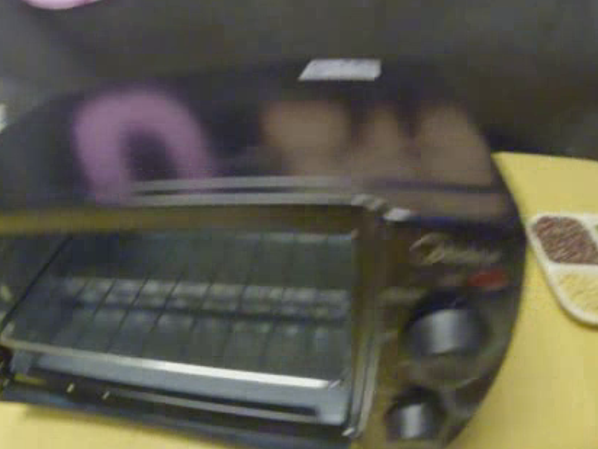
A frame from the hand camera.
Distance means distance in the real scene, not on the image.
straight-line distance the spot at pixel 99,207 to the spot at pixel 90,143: 82 mm.
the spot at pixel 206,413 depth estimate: 255 mm.
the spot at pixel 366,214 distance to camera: 153 mm.
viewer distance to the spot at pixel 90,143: 237 mm.
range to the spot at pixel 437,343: 157 mm.
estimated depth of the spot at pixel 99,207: 175 mm.
